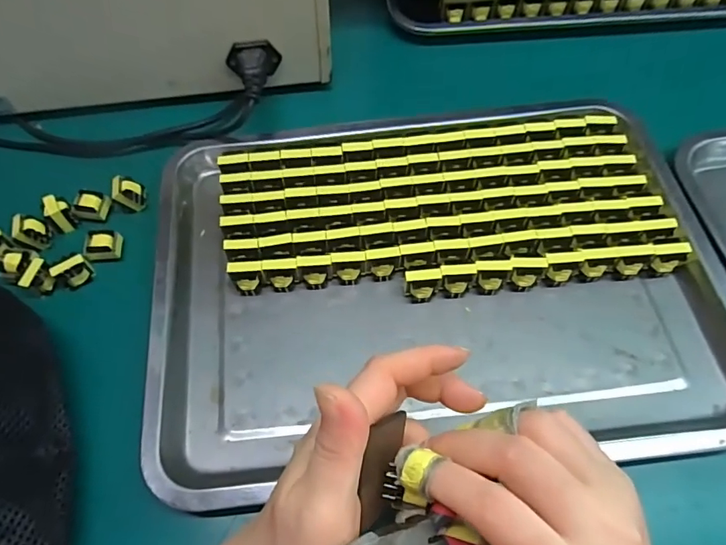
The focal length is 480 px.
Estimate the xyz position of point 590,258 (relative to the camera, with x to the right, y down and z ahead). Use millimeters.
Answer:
(156, -8, 339)

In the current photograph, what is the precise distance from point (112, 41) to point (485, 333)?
0.515 metres

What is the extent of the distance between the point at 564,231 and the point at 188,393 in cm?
28.6

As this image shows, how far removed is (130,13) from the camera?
561mm

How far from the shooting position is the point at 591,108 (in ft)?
1.384

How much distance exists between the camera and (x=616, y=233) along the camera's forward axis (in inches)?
14.01

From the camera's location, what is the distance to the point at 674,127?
0.738 meters

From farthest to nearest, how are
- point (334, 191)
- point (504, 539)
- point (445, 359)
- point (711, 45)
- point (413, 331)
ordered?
point (711, 45) → point (334, 191) → point (413, 331) → point (445, 359) → point (504, 539)

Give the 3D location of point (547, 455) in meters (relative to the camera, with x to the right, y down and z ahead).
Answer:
(0.071, 0.072, 0.182)

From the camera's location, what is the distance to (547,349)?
331 mm

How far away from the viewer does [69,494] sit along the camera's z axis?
0.851ft

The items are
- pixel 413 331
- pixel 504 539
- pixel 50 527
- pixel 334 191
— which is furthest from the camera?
pixel 334 191

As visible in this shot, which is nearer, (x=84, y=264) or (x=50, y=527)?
(x=50, y=527)

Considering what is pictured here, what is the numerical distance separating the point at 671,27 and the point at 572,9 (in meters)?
0.110

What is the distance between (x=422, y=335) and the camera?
1.107 feet

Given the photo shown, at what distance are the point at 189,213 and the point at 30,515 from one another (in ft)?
0.753

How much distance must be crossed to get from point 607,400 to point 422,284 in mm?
141

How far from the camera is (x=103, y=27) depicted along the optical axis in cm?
53.6

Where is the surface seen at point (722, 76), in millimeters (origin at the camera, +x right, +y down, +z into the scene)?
(473, -253, 688)

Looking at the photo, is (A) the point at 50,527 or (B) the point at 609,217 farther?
(B) the point at 609,217

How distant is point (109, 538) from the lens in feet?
0.860

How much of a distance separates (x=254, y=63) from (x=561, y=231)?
27.5 centimetres

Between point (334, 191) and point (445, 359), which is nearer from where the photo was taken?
point (445, 359)
